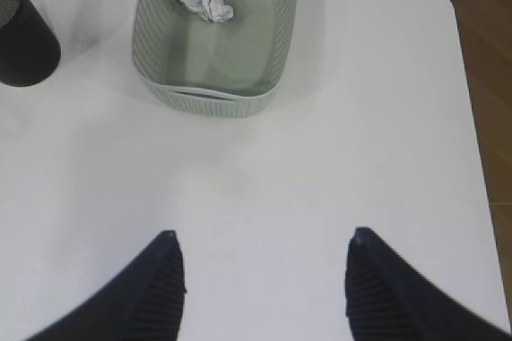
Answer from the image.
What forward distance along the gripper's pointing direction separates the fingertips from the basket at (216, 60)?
42.2 centimetres
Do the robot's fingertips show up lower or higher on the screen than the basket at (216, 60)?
lower
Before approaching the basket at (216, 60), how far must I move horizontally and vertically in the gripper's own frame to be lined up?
left: 4.7 centimetres; down: 4.7 centimetres
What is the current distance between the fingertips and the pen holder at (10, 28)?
39.6 centimetres
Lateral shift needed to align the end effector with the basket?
left: 4.7 centimetres
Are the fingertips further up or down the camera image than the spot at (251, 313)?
up
